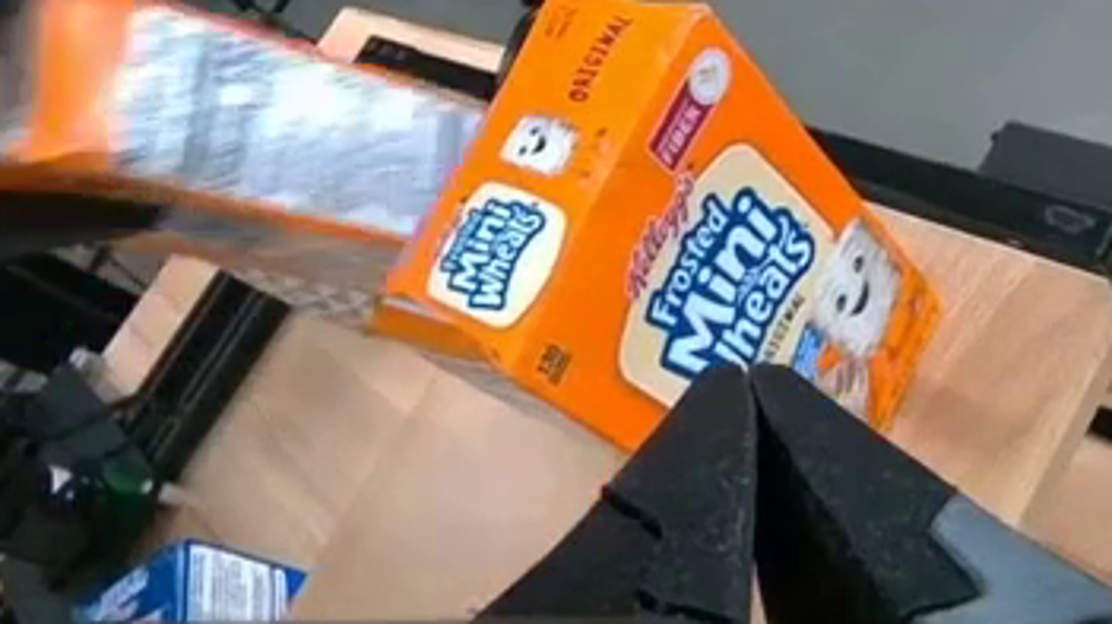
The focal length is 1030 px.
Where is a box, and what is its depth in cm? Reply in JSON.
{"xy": [229, 134], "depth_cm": 21.6}
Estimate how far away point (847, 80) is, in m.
1.657
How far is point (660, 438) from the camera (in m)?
0.086
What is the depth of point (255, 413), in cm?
64.9
